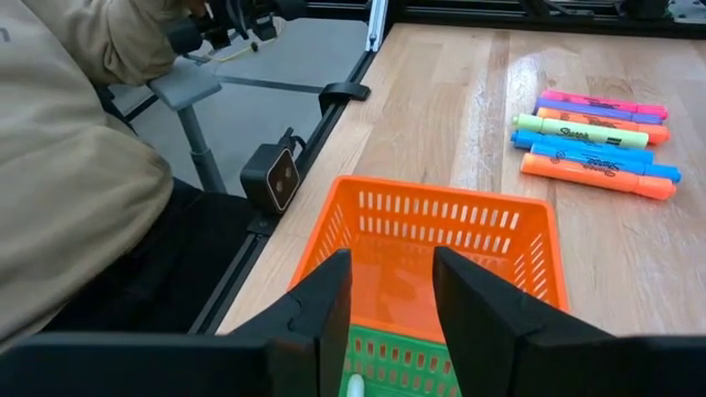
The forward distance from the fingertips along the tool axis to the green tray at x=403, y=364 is 2.3 in.
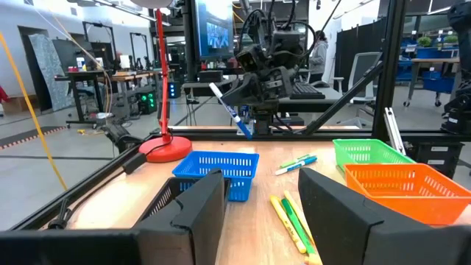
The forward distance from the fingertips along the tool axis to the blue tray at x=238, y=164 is 14.7 in.
